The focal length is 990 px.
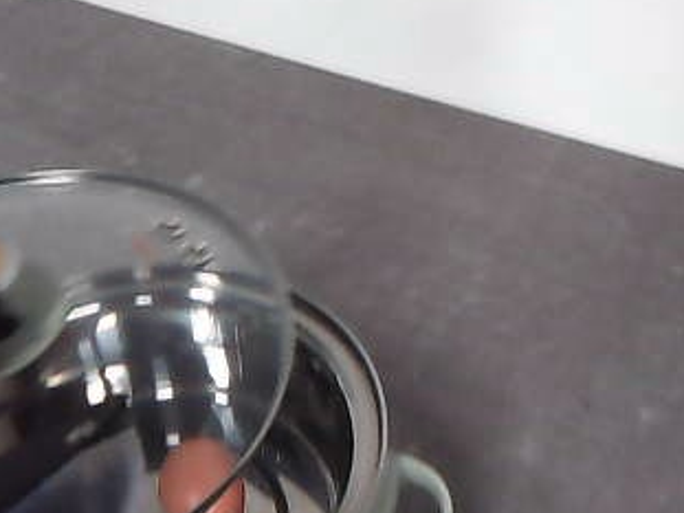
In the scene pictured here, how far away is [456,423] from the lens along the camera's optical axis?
65.6cm

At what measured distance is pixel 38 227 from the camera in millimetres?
546

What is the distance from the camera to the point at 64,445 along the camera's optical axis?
0.369ft

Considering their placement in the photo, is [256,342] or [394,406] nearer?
[256,342]

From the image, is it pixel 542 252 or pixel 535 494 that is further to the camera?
pixel 542 252

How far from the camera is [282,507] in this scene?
0.579 metres

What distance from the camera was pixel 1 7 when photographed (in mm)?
1054

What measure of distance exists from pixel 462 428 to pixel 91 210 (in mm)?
274

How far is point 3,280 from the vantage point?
0.453 metres

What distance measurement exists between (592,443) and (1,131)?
57.1 cm

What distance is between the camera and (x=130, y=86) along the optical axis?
3.093 feet

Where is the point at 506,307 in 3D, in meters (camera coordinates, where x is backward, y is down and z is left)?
(-0.731, 0.038, -0.123)

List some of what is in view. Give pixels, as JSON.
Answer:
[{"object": "egg", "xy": [205, 492]}]

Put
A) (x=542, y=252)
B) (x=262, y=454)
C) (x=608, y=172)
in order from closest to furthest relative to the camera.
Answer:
(x=262, y=454), (x=542, y=252), (x=608, y=172)

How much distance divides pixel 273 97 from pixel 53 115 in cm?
19.4

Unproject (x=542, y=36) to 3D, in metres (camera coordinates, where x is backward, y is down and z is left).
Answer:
(-0.836, -0.189, -0.172)

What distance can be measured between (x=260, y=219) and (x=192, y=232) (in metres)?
0.245

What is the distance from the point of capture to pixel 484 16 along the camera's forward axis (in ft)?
2.786
